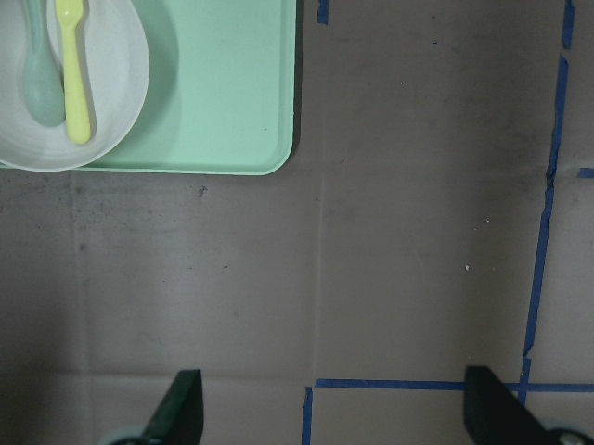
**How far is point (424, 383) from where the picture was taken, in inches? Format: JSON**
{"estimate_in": 18.7}

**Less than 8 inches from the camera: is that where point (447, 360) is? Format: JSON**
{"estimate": false}

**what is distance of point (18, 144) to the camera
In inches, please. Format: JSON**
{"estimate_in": 16.8}

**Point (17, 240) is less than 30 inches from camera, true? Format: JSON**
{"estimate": true}

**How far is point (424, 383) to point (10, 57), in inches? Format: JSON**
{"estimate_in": 21.1}

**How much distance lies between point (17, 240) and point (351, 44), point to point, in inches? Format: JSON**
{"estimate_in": 15.5}

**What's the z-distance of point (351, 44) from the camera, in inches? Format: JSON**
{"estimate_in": 16.3}

